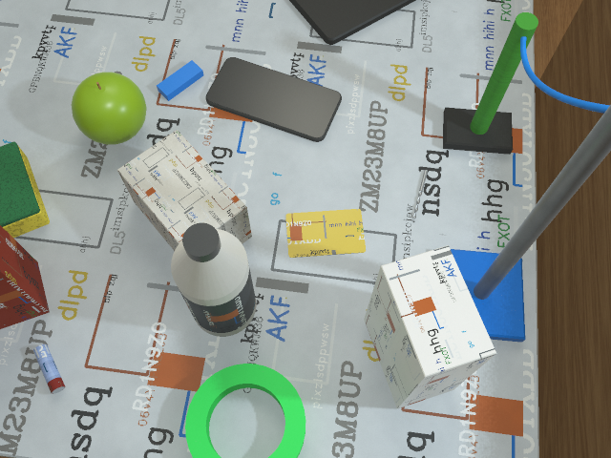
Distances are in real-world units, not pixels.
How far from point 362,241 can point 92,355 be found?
311mm

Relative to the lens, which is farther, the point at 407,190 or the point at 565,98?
the point at 407,190

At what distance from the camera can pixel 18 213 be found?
0.699 metres

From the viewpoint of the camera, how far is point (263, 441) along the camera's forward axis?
0.641 m

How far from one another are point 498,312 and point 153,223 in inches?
15.10

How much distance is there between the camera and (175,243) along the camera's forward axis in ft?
2.191

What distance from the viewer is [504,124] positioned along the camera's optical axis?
2.543ft

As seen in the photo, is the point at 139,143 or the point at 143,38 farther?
the point at 143,38

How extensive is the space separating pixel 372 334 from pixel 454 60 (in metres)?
0.382

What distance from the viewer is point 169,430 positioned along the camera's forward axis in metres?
0.644

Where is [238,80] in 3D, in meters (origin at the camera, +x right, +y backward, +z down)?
(-0.083, -0.807, -0.184)

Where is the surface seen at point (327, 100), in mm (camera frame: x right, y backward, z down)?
(27, -795, -157)

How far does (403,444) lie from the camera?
0.640m

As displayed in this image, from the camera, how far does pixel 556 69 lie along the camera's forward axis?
1394 millimetres

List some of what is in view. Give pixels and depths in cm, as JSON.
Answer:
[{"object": "box", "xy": [426, 326], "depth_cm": 52.4}, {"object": "block", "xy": [179, 80], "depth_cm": 80.2}, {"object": "battery", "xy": [49, 368], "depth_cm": 65.4}, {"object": "phone", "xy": [274, 99], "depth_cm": 79.5}]

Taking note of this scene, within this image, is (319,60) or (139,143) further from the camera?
(319,60)

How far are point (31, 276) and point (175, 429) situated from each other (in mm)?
216

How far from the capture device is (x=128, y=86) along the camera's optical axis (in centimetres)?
73.2
